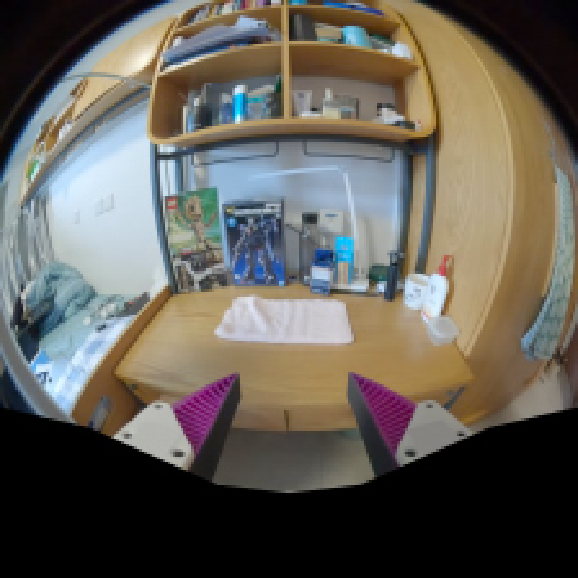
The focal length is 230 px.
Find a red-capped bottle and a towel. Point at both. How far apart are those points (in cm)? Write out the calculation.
Red-capped bottle: at (445, 269), depth ~ 50.6 cm
Towel: at (285, 321), depth ~ 60.9 cm
Gap across the image ~ 45.7 cm
Depth gap = 60.9 - 50.6 = 10.3 cm
Total distance = sqrt(gap across the image**2 + depth gap**2) = sqrt(45.7**2 + 10.3**2) = 46.8 cm
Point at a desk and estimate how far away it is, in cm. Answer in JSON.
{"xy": [194, 362], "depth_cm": 48.5}
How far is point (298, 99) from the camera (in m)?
0.458
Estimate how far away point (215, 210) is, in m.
0.710
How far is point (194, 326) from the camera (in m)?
0.615
